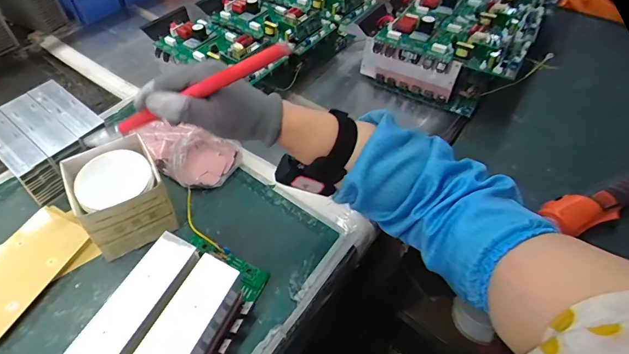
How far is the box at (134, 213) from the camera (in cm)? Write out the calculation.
Edge pixels: (95, 147), (141, 247)
Real size ≈ 14.9 cm
Size in pixels = √((141 − 95)² + (247 − 147)²) = 110 px
Focal length ≈ 370 px
Depth = focal length × real size ÷ size in pixels = 370 × 14.9 ÷ 110 = 50.1 cm
